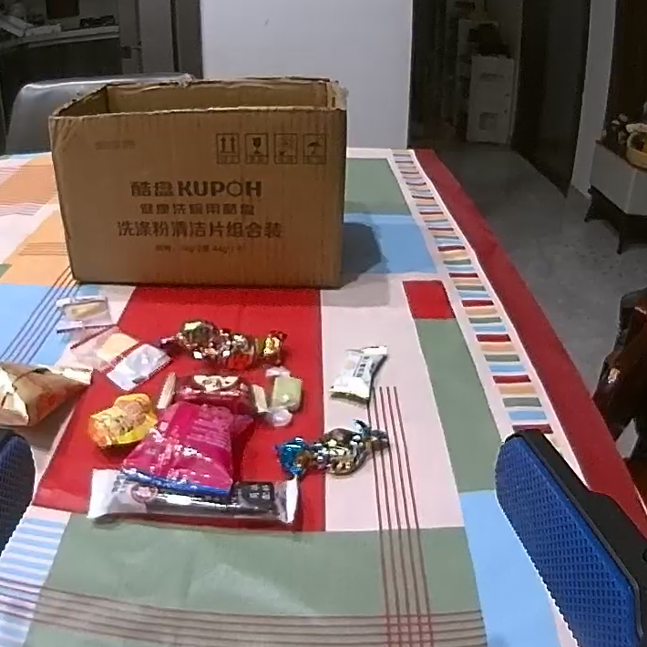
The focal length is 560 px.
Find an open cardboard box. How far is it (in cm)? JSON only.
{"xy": [202, 183], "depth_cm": 42.9}
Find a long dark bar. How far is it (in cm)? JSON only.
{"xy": [193, 498], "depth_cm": 26.0}
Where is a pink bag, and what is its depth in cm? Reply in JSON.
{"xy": [189, 438], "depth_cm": 27.8}
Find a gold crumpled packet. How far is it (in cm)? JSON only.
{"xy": [20, 392], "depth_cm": 30.3}
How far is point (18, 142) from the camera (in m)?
0.945
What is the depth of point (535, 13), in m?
2.929
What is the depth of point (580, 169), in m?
2.530
